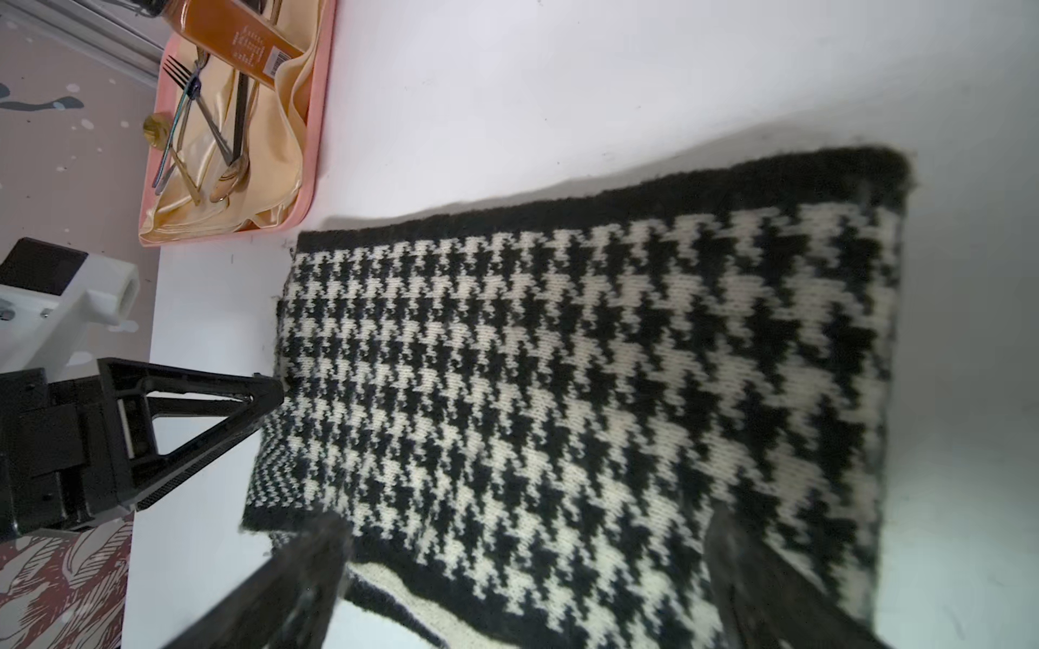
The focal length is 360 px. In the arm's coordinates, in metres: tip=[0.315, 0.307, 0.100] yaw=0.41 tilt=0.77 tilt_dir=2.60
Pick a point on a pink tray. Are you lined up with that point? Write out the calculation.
Pink tray: at (314, 141)
Going straight down, the gripper lands at: (606, 467)
Offset right in the picture ≈ -0.231 m
Offset up in the picture ≈ 0.215 m
Picture right, in the arm's axes = (cos(yaw), sin(yaw)) = (cos(0.41), sin(0.41)) = (0.917, 0.399)
Picture up, in the arm's axes = (-sin(yaw), cos(yaw)) = (-0.399, 0.917)
Move = offset right * picture right + offset up * picture up = -0.231 * (0.917, 0.399) + 0.215 * (-0.399, 0.917) = (-0.298, 0.105) m
Target = tip + move = (0.315, 0.307) + (-0.298, 0.105) = (0.017, 0.412) m
Length of the move = sqrt((-0.298)^2 + 0.105^2) = 0.316 m
Lined up (within 0.02 m)? 0.316 >= 0.02, so no
